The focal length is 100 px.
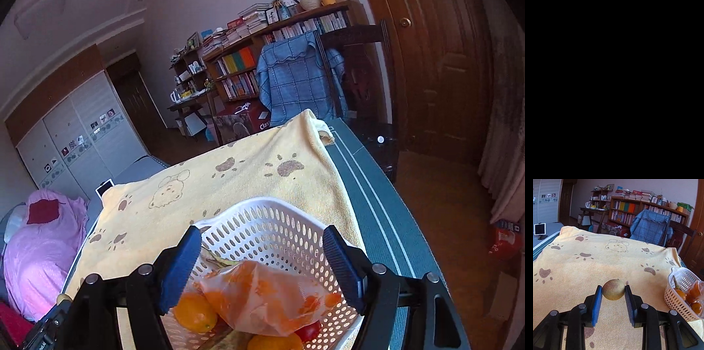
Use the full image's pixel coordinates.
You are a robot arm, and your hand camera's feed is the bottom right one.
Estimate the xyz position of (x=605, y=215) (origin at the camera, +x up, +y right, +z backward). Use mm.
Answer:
(1178, -301, -2107)

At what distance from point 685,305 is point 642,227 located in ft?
4.492

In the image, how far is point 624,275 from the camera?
0.980 feet

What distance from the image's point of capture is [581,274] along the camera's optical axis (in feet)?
0.869

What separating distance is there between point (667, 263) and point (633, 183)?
2.040m

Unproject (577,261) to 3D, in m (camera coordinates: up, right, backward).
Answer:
(0.011, -0.134, -0.297)

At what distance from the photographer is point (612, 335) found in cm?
15.4

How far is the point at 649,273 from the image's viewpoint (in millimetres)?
326

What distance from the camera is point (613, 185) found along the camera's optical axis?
6.223 ft

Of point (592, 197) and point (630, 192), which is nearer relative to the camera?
point (630, 192)

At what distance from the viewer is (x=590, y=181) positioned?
8.323 feet

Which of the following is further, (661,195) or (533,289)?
(661,195)

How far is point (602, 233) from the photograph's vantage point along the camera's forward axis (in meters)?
1.853

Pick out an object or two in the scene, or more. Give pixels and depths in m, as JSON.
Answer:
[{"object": "round yellowish fruit", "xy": [613, 292], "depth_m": 0.112}]

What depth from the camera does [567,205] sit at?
157.83 inches

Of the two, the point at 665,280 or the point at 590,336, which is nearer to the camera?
the point at 590,336

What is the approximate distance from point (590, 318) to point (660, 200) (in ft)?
5.540

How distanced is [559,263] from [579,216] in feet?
10.940
